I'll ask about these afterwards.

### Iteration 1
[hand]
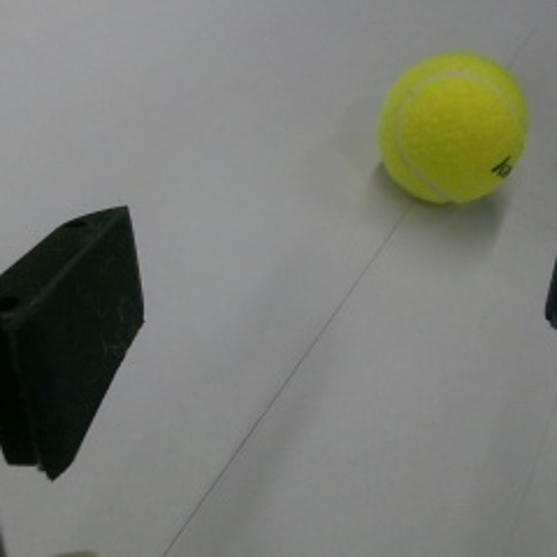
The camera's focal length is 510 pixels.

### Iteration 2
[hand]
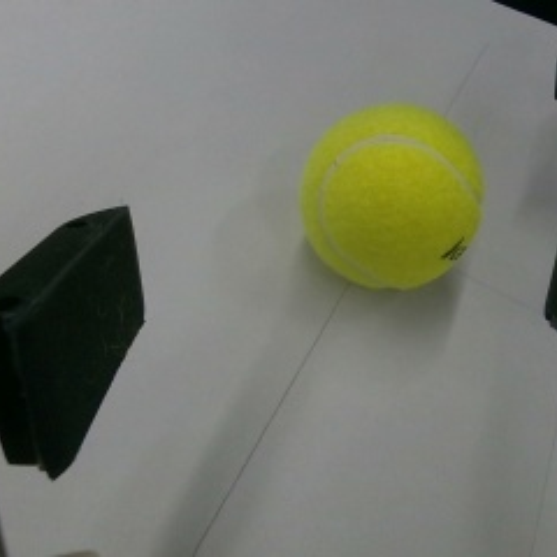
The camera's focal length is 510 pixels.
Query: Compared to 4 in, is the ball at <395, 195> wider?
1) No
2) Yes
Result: 1)
